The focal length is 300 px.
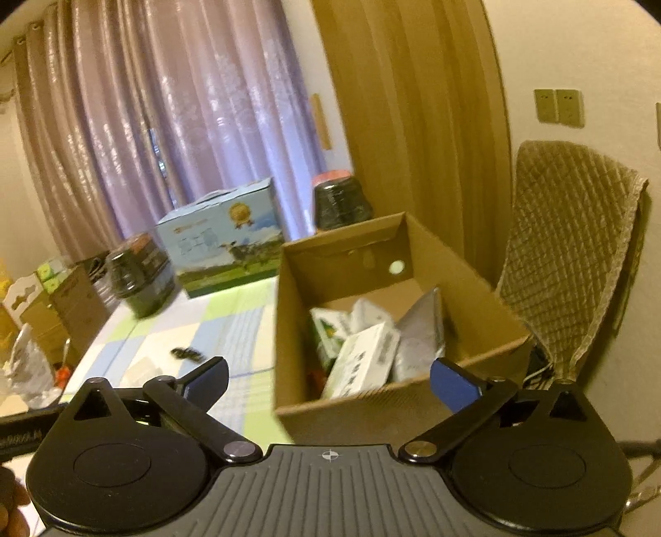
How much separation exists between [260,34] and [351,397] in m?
1.623

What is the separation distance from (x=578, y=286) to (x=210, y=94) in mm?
1665

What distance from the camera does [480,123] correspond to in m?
0.716

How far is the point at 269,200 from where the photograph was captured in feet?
1.966

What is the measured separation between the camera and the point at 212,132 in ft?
4.439

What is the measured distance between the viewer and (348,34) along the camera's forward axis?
0.575 m

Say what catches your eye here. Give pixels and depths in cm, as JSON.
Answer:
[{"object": "box", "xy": [467, 289], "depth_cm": 31.8}]

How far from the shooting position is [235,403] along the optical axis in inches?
15.65

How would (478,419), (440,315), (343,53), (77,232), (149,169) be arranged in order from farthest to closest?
1. (77,232)
2. (149,169)
3. (343,53)
4. (440,315)
5. (478,419)

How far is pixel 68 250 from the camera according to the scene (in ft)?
4.935

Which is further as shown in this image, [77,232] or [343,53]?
[77,232]

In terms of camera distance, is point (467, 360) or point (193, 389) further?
point (467, 360)

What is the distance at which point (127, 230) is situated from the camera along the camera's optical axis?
1.484 m

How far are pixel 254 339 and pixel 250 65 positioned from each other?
1367 mm

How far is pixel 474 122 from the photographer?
2.340 ft

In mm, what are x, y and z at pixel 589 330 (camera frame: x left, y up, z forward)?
(-578, -99, 503)

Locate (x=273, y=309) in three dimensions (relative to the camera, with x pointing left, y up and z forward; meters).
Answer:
(0.106, -0.044, 0.577)

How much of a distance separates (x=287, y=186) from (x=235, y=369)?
1220mm
